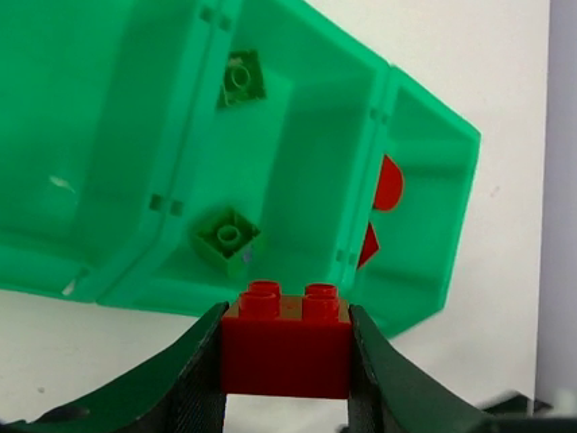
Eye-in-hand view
1. Hey, which is nearer the camera, pixel [336, 429] or pixel [233, 285]?
Pixel [233, 285].
2. Which is further into the scene, pixel [529, 358] or pixel [12, 370]?
Pixel [529, 358].
3. Depth estimate for pixel [361, 359], please. Use inches.
4.0 inches.
